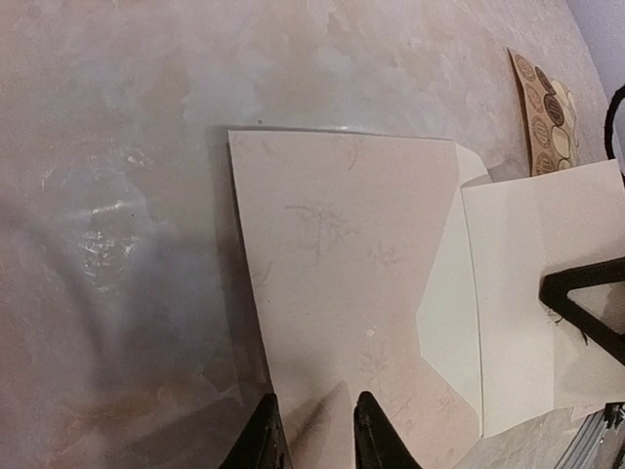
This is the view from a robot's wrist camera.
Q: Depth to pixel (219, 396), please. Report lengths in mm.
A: 99 millimetres
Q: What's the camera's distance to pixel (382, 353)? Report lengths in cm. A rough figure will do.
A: 13 centimetres
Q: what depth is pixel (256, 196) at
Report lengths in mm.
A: 110 millimetres
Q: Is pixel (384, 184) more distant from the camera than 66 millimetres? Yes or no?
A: yes
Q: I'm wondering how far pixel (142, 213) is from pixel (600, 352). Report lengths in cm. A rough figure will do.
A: 23 centimetres
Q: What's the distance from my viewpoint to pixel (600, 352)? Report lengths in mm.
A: 139 millimetres
